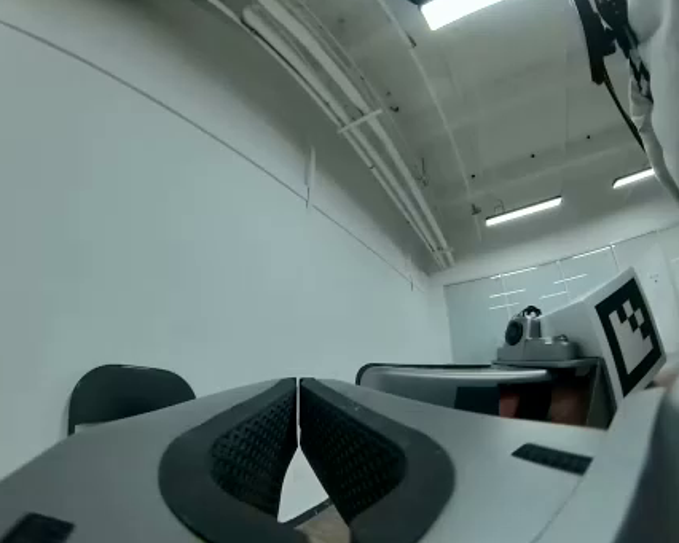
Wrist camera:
What is the depth value of the surface at x=470, y=177 in m?
=> 3.58 metres.
How far back from the lens is the surface at x=440, y=355 in m?
=> 3.97 metres.
how much further back is the surface at x=445, y=104 compared to the surface at x=317, y=115
I need it in m.
=> 0.38 metres.
Length of the straight line joining the surface at x=260, y=363 and the surface at x=317, y=115 in m?
=> 2.19 metres.
Depth check: is the surface at x=260, y=363 in front of the surface at x=184, y=265 from the camera's point of view? Yes or no?
=> No.
How far back from the lens is the surface at x=483, y=287 in m?
=> 4.12 metres.
